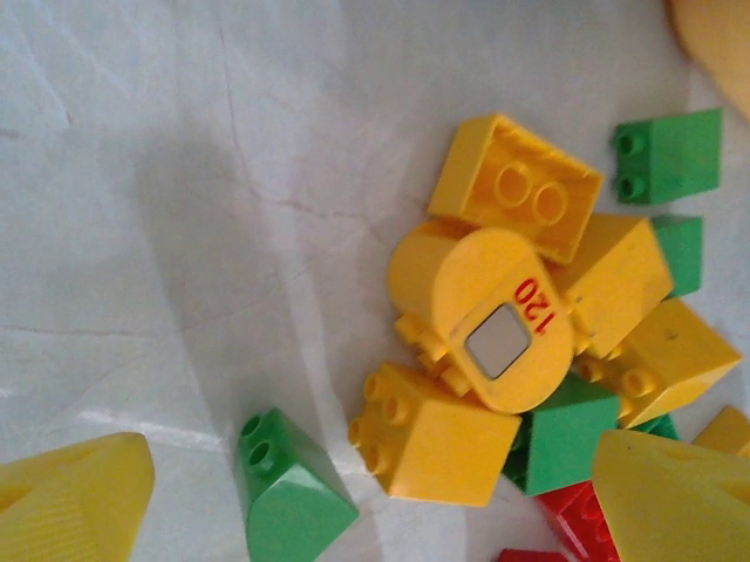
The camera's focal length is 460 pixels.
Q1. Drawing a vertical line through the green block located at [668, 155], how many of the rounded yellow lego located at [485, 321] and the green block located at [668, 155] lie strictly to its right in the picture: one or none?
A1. None

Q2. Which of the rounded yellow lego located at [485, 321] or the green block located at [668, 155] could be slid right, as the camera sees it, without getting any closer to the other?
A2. The green block

